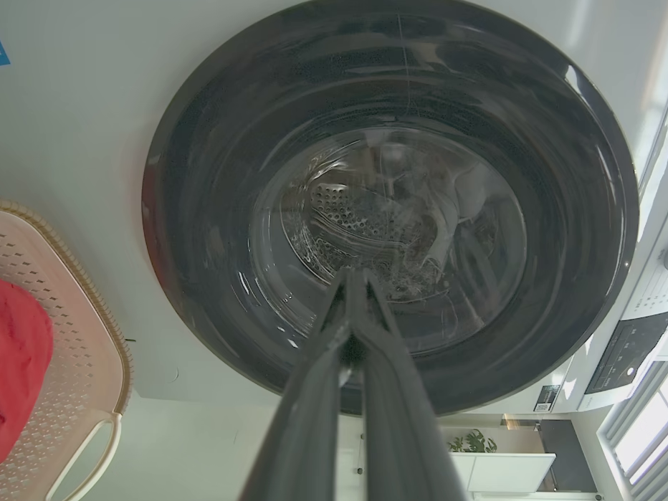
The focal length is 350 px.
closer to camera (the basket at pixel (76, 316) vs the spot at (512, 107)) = The spot at (512, 107).
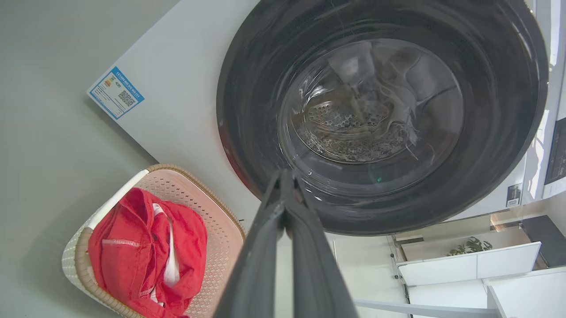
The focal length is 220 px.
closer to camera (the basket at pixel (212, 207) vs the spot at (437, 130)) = The spot at (437, 130).
